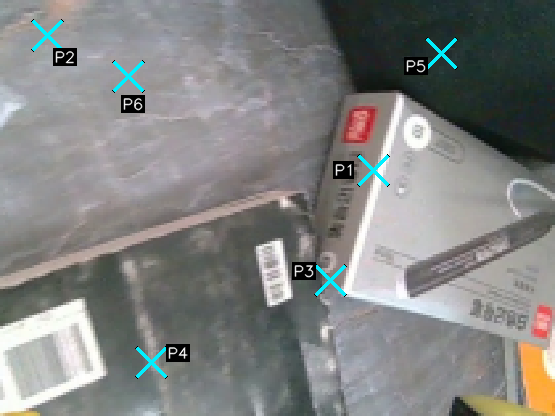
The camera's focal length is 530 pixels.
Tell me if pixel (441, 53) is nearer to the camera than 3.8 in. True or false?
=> false
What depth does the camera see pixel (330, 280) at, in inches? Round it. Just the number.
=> 9
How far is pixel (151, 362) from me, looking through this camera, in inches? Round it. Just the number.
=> 7
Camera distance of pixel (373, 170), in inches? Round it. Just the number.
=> 8
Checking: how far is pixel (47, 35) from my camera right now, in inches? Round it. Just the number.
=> 7
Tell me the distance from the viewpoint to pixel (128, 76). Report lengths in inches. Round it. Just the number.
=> 8
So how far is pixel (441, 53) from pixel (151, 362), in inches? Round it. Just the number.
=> 6
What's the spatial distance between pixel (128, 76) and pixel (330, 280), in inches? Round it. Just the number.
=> 4
